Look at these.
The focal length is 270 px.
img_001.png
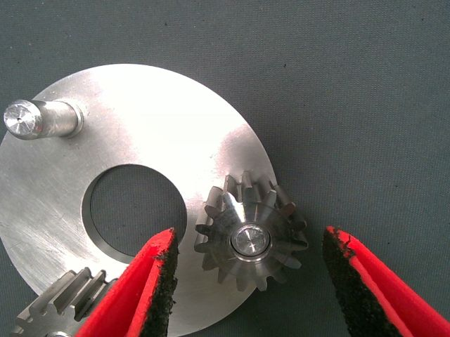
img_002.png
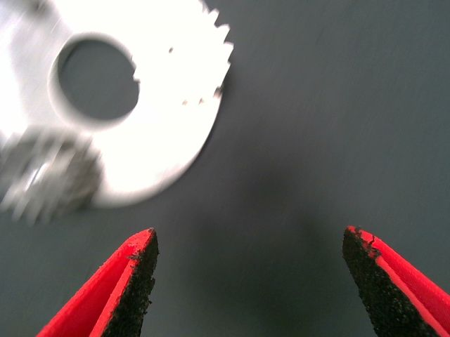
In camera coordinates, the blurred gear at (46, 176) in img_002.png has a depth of 13 cm.
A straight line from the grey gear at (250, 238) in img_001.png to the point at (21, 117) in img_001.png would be 9 cm long.
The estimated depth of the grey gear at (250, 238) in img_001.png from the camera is 9 cm.
